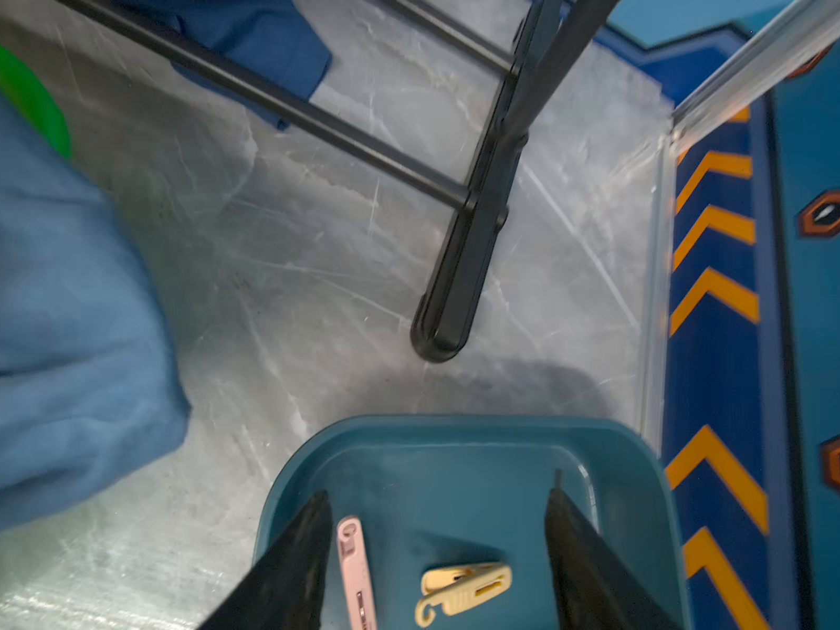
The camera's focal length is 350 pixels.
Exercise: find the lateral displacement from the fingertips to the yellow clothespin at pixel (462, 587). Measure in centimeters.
right 1.3 centimeters

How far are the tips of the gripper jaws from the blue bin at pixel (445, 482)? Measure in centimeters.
16.9 centimeters

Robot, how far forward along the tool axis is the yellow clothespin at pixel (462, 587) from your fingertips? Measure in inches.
2.3 inches

